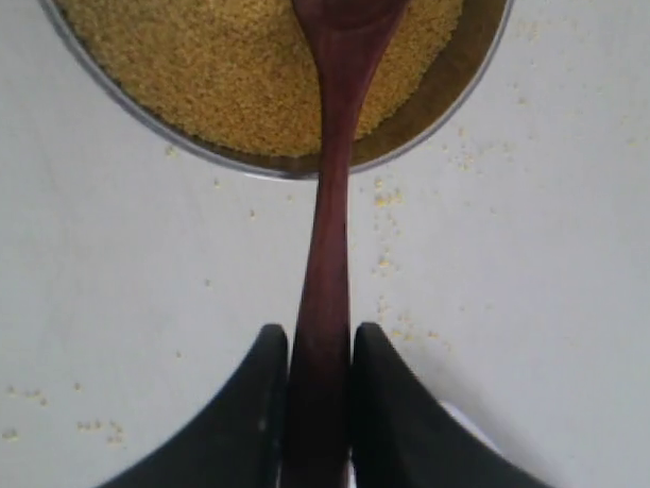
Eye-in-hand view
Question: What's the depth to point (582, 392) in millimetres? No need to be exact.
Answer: around 315 mm

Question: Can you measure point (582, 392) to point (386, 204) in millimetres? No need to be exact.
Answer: around 182 mm

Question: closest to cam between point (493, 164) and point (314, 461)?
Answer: point (314, 461)

